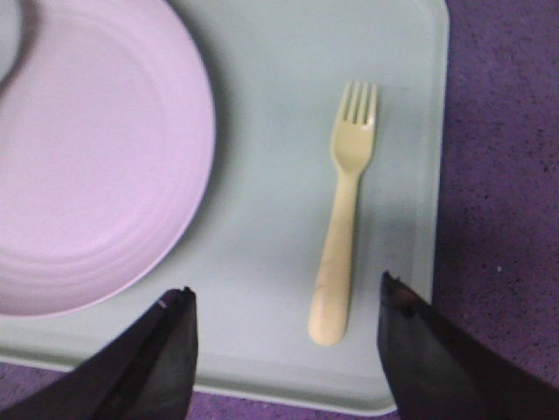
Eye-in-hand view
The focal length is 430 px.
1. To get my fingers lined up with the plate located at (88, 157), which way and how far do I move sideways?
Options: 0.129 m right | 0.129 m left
0.129 m left
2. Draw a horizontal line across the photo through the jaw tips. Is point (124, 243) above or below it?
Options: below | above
above
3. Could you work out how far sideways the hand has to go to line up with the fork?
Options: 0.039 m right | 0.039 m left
0.039 m right
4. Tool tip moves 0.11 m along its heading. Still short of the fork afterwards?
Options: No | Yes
Yes
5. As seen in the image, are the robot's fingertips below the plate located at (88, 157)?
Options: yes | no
yes
